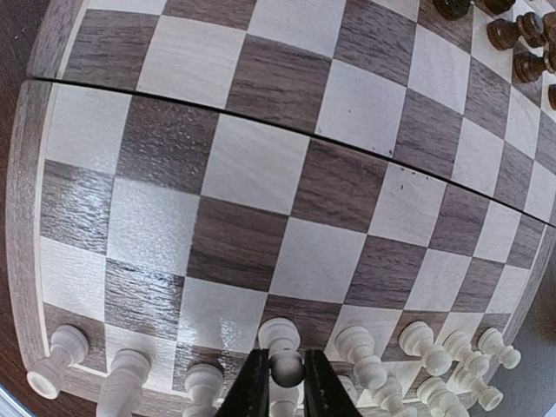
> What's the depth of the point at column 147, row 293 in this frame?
3.8 inches
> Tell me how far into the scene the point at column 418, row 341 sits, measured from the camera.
4.4 inches
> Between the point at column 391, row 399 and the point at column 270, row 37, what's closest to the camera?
the point at column 270, row 37
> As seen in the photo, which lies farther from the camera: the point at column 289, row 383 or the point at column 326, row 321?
the point at column 326, row 321
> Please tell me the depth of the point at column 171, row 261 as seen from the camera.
3.8 inches
